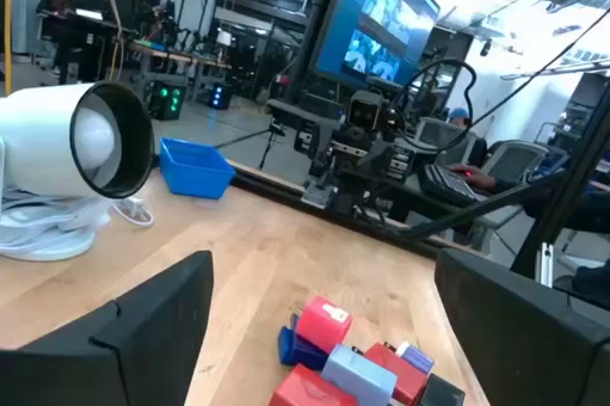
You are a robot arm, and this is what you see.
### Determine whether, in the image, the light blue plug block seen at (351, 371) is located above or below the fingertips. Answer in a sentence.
In the image, the light blue plug block seen at (351, 371) is below the fingertips.

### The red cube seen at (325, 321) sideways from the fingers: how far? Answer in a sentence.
I need to move sideways to line up with the red cube seen at (325, 321), and the move is 2.2 centimetres right.

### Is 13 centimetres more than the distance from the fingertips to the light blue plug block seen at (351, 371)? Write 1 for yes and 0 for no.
0

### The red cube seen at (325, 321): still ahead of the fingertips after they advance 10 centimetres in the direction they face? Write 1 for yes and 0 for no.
1

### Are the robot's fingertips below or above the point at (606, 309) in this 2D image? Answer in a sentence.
In the 2D image, the robot's fingertips are above the point at (606, 309).

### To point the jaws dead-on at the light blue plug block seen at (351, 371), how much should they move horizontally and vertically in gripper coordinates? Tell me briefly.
Move 4.0 centimetres right and 17.9 centimetres down.

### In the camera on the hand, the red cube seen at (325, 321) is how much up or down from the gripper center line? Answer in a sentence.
The gripper's vertical error to the red cube seen at (325, 321), expressed in its own frame, is 15.7 centimetres down.

